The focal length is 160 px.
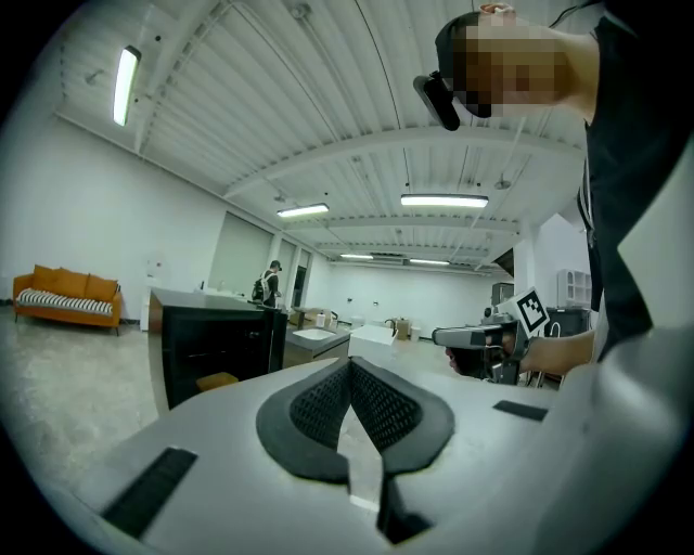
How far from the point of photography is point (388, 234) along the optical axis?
4.208 meters

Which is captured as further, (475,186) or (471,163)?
(475,186)

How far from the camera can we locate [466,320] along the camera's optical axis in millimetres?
4580

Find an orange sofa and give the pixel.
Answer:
(63,295)

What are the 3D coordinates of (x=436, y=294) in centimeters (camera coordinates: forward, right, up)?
(502.8, 293.0, -56.8)

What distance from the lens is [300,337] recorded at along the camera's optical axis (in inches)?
52.37

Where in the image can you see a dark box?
(211, 348)

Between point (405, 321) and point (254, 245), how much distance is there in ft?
16.421

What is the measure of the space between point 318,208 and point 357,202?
2.535 feet

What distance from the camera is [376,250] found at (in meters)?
5.029

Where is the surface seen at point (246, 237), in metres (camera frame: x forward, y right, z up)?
(3.641, -2.520, 0.981)

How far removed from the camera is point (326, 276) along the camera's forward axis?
5.709m

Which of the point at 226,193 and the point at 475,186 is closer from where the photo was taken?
the point at 475,186

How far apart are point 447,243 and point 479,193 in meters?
2.187

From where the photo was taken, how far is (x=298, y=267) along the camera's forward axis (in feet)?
17.027

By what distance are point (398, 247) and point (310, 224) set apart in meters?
2.645

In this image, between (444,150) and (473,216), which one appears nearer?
(444,150)

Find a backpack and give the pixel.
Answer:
(267, 285)

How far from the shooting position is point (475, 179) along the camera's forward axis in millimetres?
1704

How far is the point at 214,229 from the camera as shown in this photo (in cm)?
277.3
